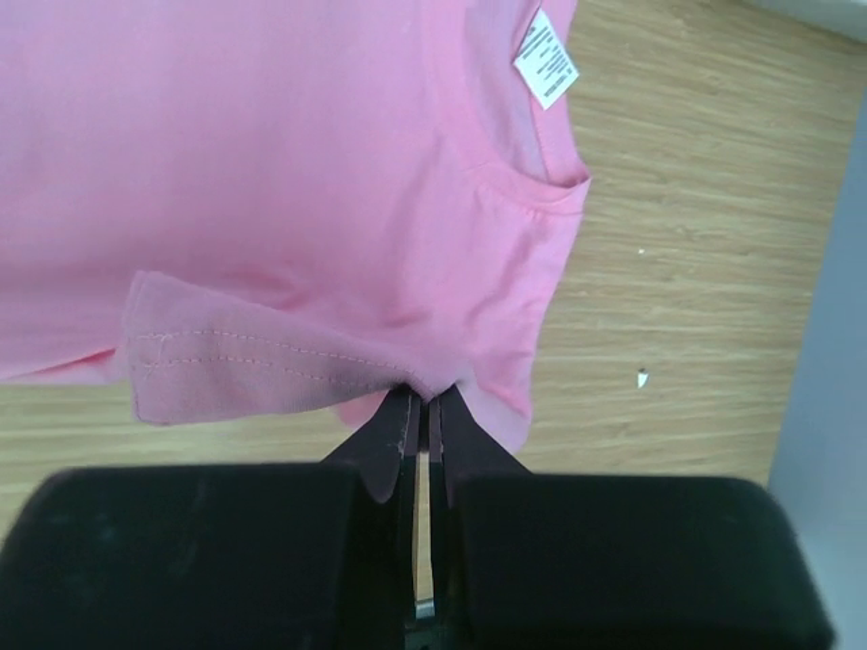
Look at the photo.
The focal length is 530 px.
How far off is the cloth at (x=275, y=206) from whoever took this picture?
Somewhere near 26.4 cm.

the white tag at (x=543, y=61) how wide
Close to 2.8 cm.

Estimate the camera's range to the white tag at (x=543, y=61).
Maybe 28.9 cm.

